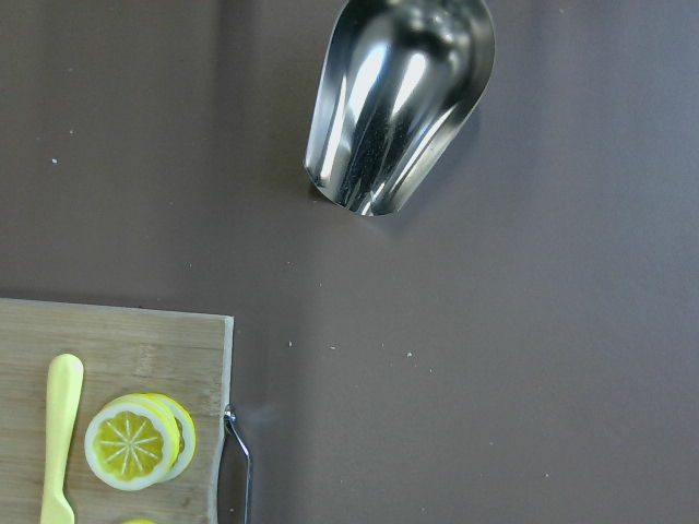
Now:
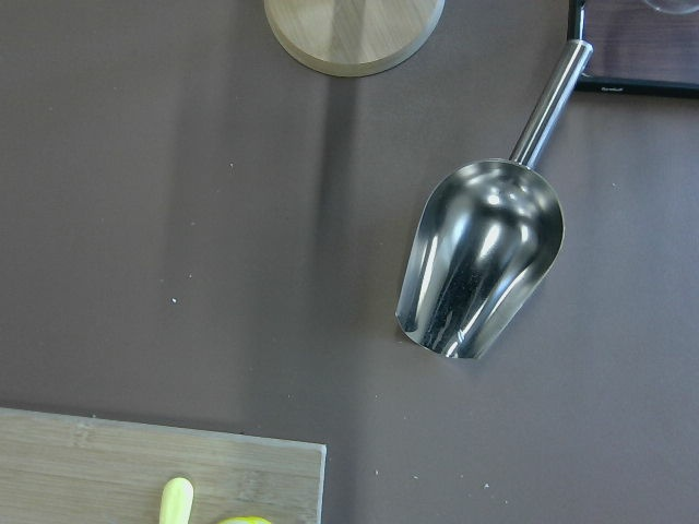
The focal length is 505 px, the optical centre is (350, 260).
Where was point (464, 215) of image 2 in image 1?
[382, 46]
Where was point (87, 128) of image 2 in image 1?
out of view
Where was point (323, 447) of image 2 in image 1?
[230, 318]
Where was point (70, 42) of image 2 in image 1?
out of view
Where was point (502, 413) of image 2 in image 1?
[427, 277]
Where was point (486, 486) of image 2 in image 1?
[409, 355]
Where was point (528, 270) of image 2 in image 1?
[454, 109]
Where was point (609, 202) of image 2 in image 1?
[554, 36]
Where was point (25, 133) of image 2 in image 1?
out of view
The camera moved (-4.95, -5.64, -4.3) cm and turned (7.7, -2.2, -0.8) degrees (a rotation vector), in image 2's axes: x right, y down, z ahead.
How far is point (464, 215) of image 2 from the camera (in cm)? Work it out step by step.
In image 1: (382, 46)
Lens distortion: small
Corrected for the turn = (382, 46) rotated by (-7.7, 2.2, 0.8) degrees = (402, 122)
Disparity in y = 122 - 215 = -93 px
Pixels from centre = 122 - 260 = -138 px
Depth = (focal length * move down - pixels from centre * move ahead) / disparity = (505 * (-5.64) - (-138) * (-4.3)) / (-93) = (-2848.2 - 593.4) / (-93) = -3441.6 / (-93) = 37.0 cm
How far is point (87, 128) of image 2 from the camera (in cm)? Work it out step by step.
In image 1: out of view, so can't triangulate
Estimated depth ≈ 43.1 cm
